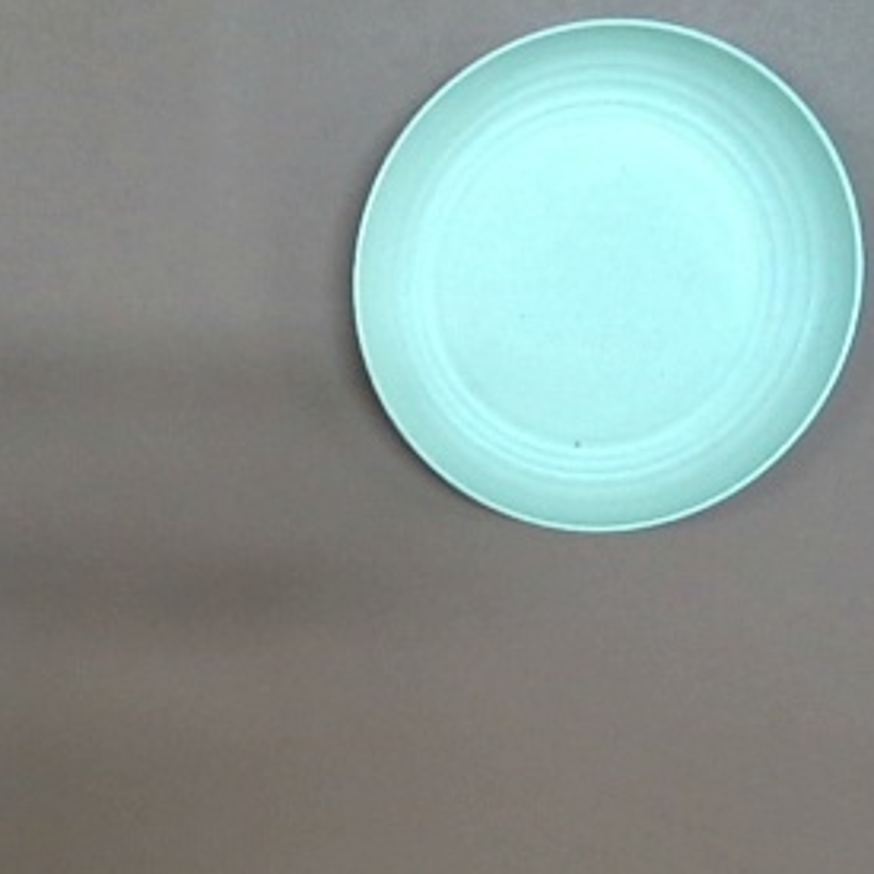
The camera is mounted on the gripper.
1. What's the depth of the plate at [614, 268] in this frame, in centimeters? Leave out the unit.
56.6
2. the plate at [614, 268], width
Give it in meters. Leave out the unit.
0.228
